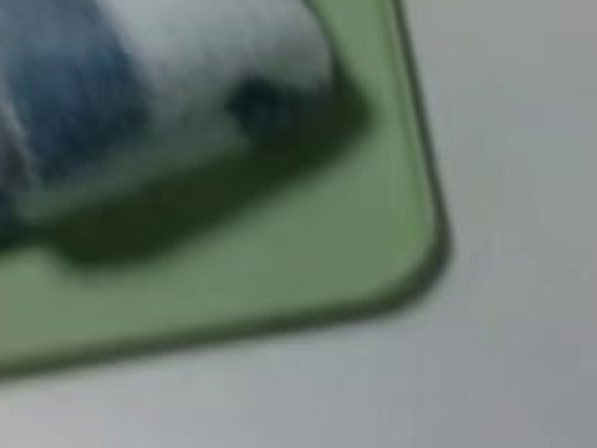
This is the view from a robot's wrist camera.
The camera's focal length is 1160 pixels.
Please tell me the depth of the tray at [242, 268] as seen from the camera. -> 42.8 centimetres
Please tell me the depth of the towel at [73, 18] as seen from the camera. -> 40.4 centimetres
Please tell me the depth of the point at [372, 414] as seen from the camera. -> 39.3 centimetres
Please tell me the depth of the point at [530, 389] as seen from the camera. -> 39.0 centimetres
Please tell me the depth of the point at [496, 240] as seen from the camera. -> 42.3 centimetres
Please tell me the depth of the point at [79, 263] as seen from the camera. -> 43.7 centimetres
